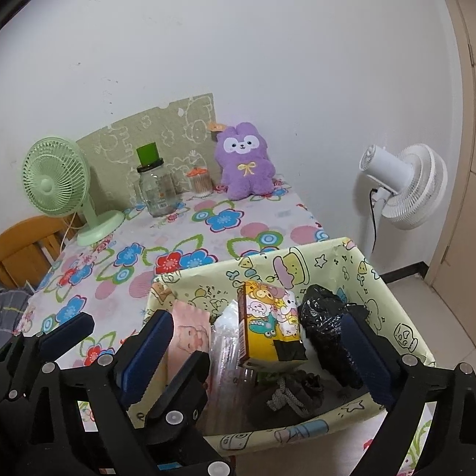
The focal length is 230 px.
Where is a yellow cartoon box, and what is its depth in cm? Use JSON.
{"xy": [270, 322], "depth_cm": 16.9}
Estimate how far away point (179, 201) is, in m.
0.60
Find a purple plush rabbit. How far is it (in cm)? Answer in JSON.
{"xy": [246, 167], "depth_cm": 51.8}
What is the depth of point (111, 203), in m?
0.63
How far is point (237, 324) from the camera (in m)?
0.21
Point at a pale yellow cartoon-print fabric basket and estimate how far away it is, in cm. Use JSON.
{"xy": [200, 282], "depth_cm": 20.6}
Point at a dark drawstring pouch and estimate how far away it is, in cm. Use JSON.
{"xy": [288, 395], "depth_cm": 13.5}
